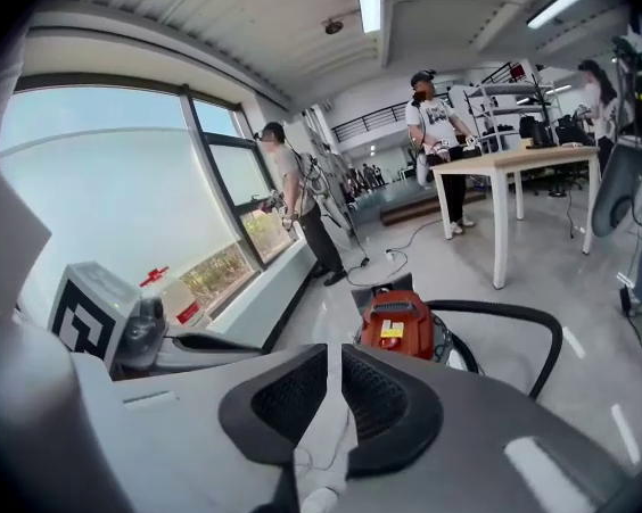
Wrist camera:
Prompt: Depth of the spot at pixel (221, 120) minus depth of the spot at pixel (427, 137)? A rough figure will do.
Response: approximately 0.5m

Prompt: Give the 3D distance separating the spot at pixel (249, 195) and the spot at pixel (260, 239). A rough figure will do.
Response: approximately 0.5m

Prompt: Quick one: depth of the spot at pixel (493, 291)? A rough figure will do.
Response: approximately 0.7m

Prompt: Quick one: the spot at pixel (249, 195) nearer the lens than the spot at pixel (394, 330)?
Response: no

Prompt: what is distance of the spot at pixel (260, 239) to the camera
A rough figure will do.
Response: approximately 1.9m

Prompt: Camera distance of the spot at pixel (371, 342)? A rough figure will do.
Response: approximately 0.4m

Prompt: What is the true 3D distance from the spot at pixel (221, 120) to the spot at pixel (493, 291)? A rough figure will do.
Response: approximately 3.1m

